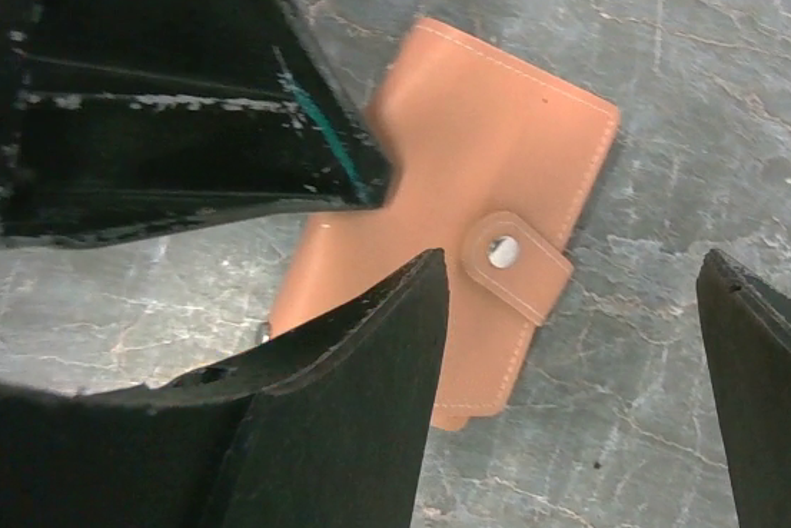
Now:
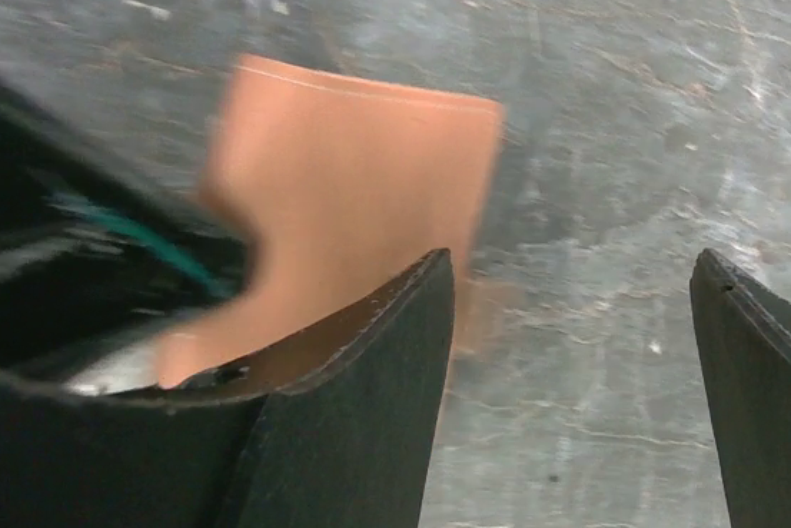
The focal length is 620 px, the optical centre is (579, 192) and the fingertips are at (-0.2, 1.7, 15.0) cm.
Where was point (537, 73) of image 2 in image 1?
[652, 85]
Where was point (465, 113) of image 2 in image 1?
[583, 105]
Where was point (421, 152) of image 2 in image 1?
[540, 128]
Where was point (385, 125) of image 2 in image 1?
[518, 96]
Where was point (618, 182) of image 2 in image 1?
[712, 199]
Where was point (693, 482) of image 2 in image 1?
[735, 514]
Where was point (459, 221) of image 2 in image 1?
[562, 198]
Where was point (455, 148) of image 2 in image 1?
[569, 133]
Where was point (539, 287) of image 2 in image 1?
[618, 278]
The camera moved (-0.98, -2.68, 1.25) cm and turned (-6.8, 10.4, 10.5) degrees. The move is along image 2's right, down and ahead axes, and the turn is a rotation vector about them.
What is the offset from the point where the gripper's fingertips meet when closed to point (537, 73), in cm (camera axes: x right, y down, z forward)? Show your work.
In image 1: (652, 85)
Lens distortion: small
With the camera's turn undone = (652, 85) rotated by (6.8, -10.4, -10.5) degrees = (512, 6)
Parallax in y = 6 - 73 = -67 px
Pixels from centre = 6 - 192 = -186 px
Depth = (focal length * move down - pixels from centre * move ahead) / parallax = (620 * (-2.68) - (-186) * 1.25) / (-67) = (-1661.6 - (-232.5)) / (-67) = -1429.1 / (-67) = 21.3 cm
Right of the camera = (x - centre x) * depth / focal length = (537 - 579) * 21.3 / 620 = -1.4 cm
Down from the camera = (y - centre y) * depth / focal length = (73 - 192) * 21.3 / 620 = -4.1 cm
Offset = (right, down, depth) - fingertips = (-1.4, -4.1, 21.3) - (-0.2, 1.7, 15.0) = (-1.2, -5.8, 6.3) cm
If I closed now, would that point be between the fingertips? no
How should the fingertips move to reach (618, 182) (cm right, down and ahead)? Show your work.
In image 1: (712, 199)
Lens distortion: small
With the camera's turn undone = (712, 199) rotated by (6.8, -10.4, -10.5) degrees = (591, 112)
Parallax in y = 112 - 182 = -70 px
Pixels from centre = 112 - 192 = -80 px
Depth = (focal length * move down - pixels from centre * move ahead) / parallax = (620 * (-2.68) - (-80) * 1.25) / (-70) = (-1661.6 - (-100)) / (-70) = -1561.6 / (-70) = 22.3 cm
Right of the camera = (x - centre x) * depth / focal length = (618 - 579) * 22.3 / 620 = 1.4 cm
Down from the camera = (y - centre y) * depth / focal length = (182 - 192) * 22.3 / 620 = -0.4 cm
Offset = (right, down, depth) - fingertips = (1.4, -0.4, 22.3) - (-0.2, 1.7, 15.0) = (1.6, -2.1, 7.3) cm
If I closed now, would that point be between the fingertips? no
